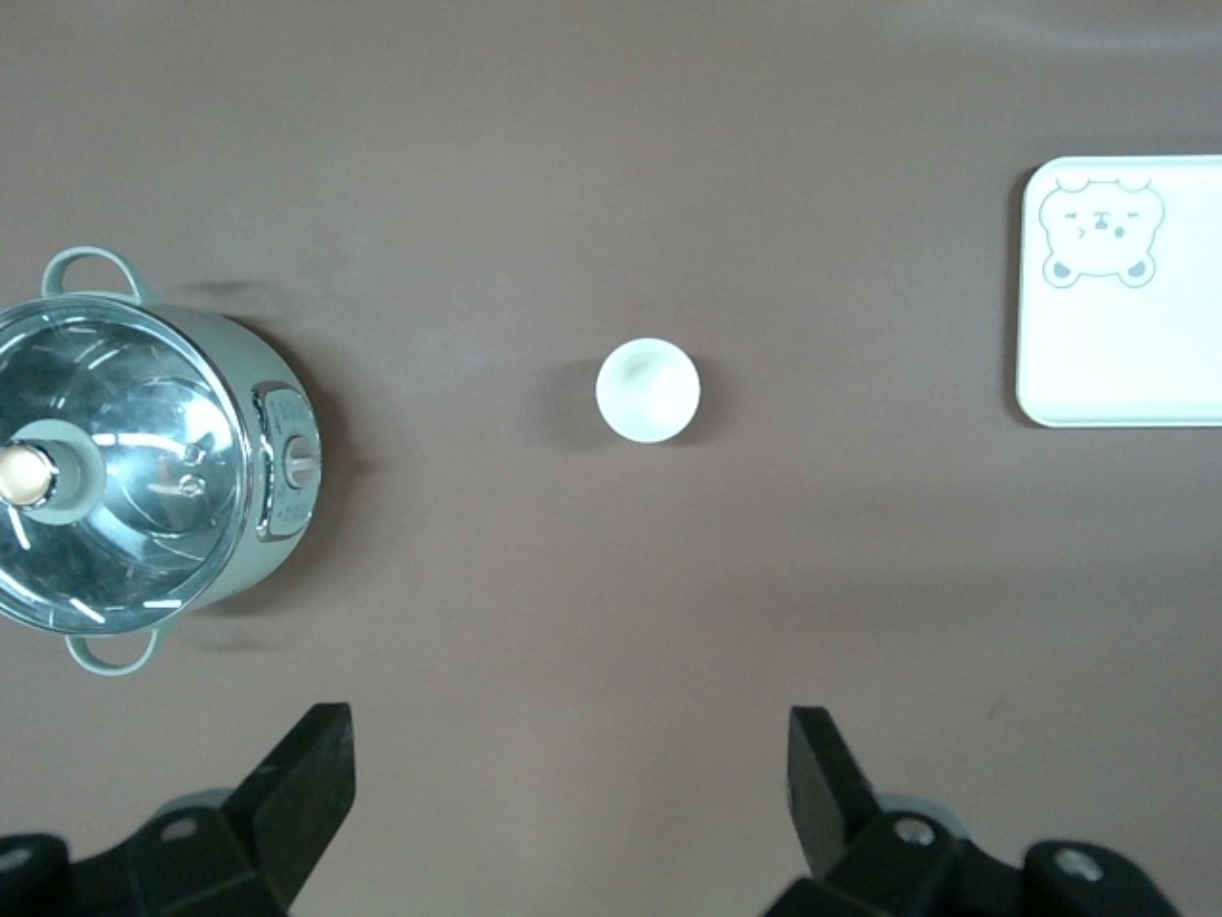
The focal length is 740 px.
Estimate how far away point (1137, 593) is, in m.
0.640
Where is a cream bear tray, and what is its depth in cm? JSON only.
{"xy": [1127, 363], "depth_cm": 61.8}
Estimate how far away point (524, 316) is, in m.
0.634
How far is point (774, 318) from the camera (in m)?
0.629
